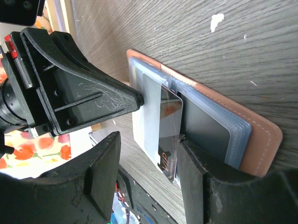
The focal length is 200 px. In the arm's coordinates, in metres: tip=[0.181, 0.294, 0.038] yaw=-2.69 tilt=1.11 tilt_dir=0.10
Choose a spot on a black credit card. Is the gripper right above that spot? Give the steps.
Black credit card: at (167, 156)
Spot straight below the gripper: (166, 132)
Error right in the image ≈ 0.004 m
Error up in the image ≈ -0.022 m
Image right, in the arm's axes = (cos(yaw), sin(yaw)) = (cos(-2.69), sin(-2.69)) = (-0.900, -0.436)
Image up, in the arm's axes = (-sin(yaw), cos(yaw)) = (0.436, -0.900)
Move = error right * image right + error up * image up = 0.004 * (-0.900, -0.436) + (-0.022) * (0.436, -0.900) = (-0.013, 0.018) m
New position = tip + move = (0.181, 0.294) + (-0.013, 0.018) = (0.168, 0.312) m
Distance to move = sqrt((-0.013)^2 + 0.018^2) = 0.022 m
Lined up (within 0.02 m)? 0.022 >= 0.02, so no
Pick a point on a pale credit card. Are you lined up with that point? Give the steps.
Pale credit card: at (145, 124)
Spot straight below the gripper: (166, 132)
Error right in the image ≈ -0.032 m
Error up in the image ≈ -0.010 m, ignoring height (the point only appears above the landing spot because of the viewpoint)
Image right, in the arm's axes = (cos(yaw), sin(yaw)) = (cos(-2.69), sin(-2.69)) = (-0.900, -0.436)
Image up, in the arm's axes = (-sin(yaw), cos(yaw)) = (0.436, -0.900)
Move = error right * image right + error up * image up = -0.032 * (-0.900, -0.436) + (-0.010) * (0.436, -0.900) = (0.024, 0.023) m
New position = tip + move = (0.181, 0.294) + (0.024, 0.023) = (0.205, 0.317) m
Distance to move = sqrt(0.024^2 + 0.023^2) = 0.033 m
Lined up (within 0.02 m)? 0.033 >= 0.02, so no
